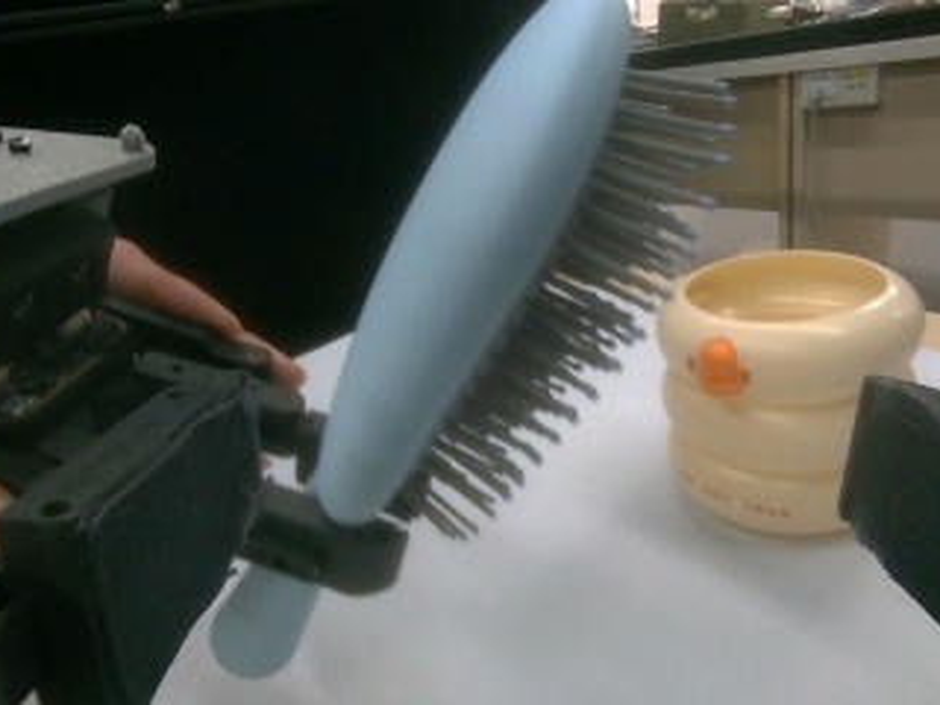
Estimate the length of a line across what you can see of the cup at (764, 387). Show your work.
Physical size: about 12.9 cm
Edges: (714, 513), (819, 251)
Size in pixels = sqrt((819 - 714)^2 + (513 - 251)^2) = 282 px
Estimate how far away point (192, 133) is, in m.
1.179
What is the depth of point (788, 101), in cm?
159.1
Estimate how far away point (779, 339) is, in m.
0.236
